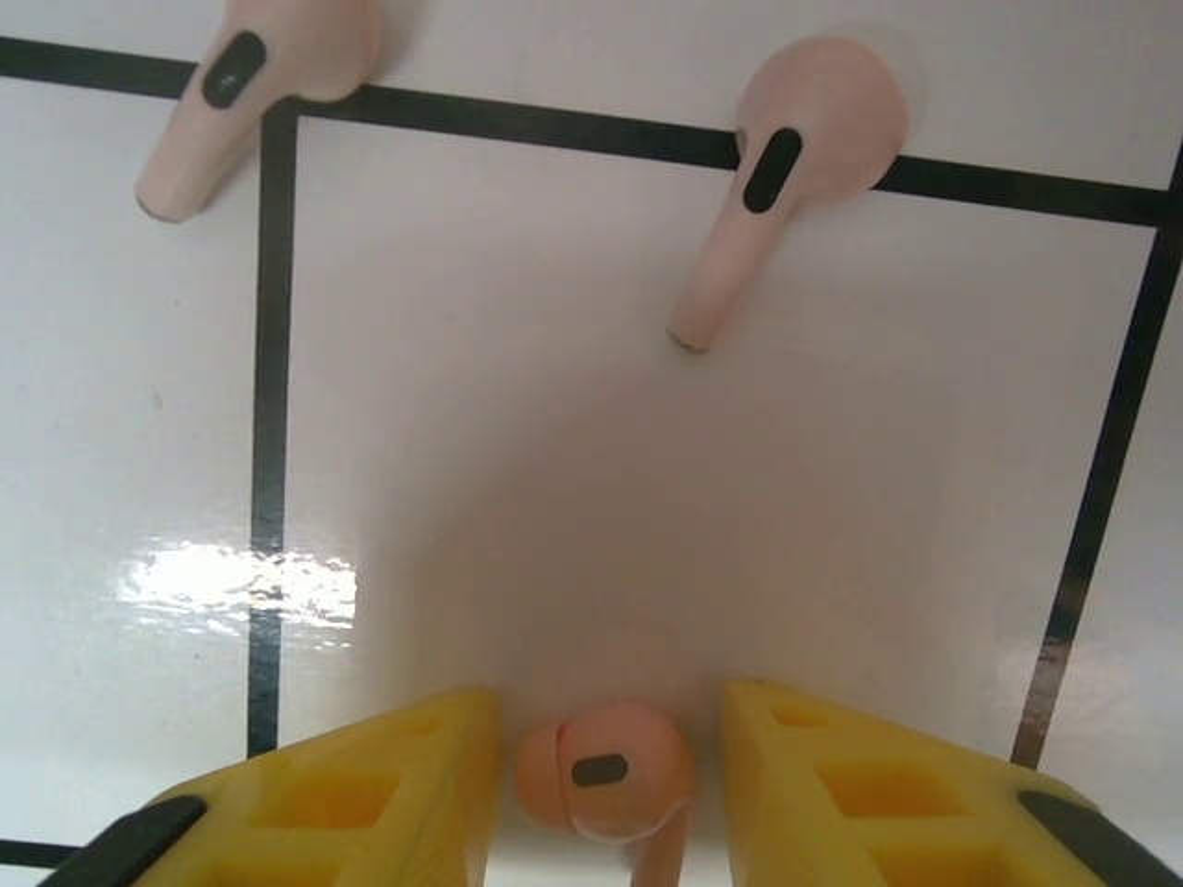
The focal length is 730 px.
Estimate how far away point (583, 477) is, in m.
0.09
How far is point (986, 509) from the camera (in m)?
0.09
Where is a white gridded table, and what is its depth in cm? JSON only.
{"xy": [555, 464], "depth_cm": 8.6}
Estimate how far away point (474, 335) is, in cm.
8.3
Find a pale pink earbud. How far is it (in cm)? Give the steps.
Position in the image: (601, 775)
Edge pixels: (518, 794), (692, 794)
Size in pixels = 692 - 518 = 174 px
Physical size ≈ 2.0 cm
Depth = focal length * physical size / size in pixels = 730 * 2.0 / 174 = 8.4 cm
